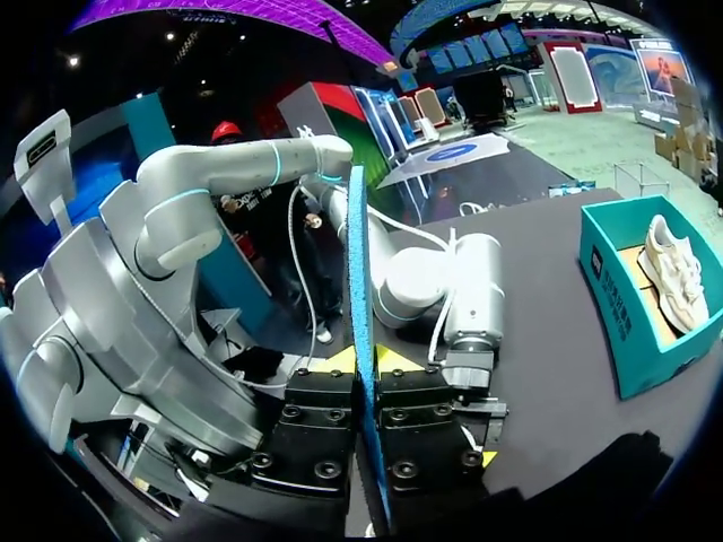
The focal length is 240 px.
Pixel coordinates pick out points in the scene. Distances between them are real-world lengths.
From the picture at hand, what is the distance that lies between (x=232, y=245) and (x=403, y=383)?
2.834m

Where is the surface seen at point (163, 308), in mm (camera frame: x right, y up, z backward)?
(-487, -118, -411)

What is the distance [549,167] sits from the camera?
2656 mm

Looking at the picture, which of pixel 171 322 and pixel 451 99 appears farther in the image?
pixel 451 99

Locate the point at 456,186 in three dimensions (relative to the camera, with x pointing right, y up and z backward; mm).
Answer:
(1474, 1187, -3597)

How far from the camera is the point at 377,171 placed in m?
5.770

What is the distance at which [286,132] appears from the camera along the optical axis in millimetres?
5199

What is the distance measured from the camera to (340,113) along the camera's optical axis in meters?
4.870

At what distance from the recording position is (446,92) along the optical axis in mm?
5447

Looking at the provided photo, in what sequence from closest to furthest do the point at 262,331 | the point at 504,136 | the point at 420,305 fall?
the point at 420,305 → the point at 262,331 → the point at 504,136

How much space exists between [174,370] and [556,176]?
12.955ft

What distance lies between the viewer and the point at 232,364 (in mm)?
797

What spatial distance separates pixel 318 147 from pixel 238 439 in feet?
2.865

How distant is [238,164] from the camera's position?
34.5 cm

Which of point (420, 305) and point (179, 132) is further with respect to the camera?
point (179, 132)

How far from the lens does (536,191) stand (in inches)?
91.76

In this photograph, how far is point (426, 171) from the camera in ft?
15.861

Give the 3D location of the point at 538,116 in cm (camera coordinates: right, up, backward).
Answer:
(492.0, 409.2, -461.7)

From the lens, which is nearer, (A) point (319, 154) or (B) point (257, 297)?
(A) point (319, 154)

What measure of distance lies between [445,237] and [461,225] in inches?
3.38

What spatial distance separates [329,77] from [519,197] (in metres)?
6.072

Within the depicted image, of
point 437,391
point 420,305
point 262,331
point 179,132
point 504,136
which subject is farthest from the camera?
point 504,136

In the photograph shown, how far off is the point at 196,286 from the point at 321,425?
2.075 ft
